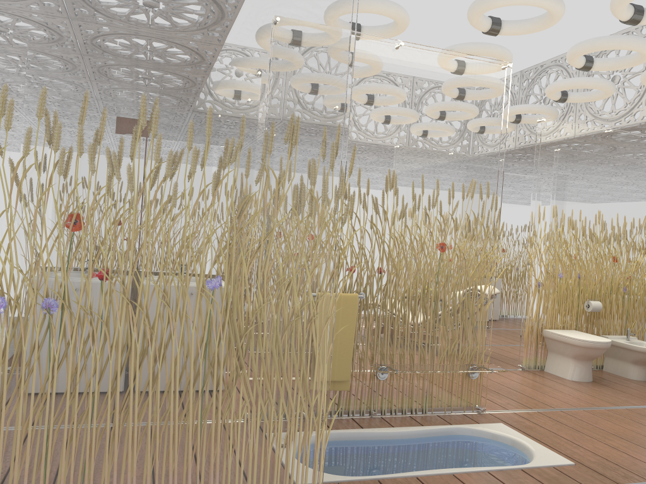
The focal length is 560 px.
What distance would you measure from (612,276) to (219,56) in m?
5.35

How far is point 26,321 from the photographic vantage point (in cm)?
204

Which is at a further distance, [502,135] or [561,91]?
[561,91]

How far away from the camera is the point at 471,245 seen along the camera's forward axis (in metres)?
4.06

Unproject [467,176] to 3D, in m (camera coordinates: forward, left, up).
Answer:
(4.04, -1.04, 0.47)

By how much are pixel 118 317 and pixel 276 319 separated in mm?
623

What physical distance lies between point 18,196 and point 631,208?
6071 mm

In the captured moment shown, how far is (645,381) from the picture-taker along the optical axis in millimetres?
5665

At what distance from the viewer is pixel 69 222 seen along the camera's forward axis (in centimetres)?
208

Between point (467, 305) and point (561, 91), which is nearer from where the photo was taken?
point (467, 305)

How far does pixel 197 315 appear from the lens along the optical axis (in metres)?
2.24

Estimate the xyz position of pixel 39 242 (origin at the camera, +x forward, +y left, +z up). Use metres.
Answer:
(2.05, 1.04, 0.00)

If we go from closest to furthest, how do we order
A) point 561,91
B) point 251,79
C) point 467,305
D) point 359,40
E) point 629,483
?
point 251,79 < point 629,483 < point 359,40 < point 467,305 < point 561,91

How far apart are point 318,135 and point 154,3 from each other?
2.66ft

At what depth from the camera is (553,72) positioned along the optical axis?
7962 millimetres

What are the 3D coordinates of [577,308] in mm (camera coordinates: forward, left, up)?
(5938, -2702, -706)

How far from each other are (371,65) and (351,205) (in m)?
1.66

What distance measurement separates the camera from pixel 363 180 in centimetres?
378

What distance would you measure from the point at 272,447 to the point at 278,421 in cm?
11

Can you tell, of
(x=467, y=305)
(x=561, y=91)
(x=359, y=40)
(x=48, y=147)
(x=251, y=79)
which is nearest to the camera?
(x=48, y=147)

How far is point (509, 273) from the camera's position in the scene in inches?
398

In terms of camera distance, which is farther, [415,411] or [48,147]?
[415,411]

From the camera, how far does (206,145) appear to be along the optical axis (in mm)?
2225
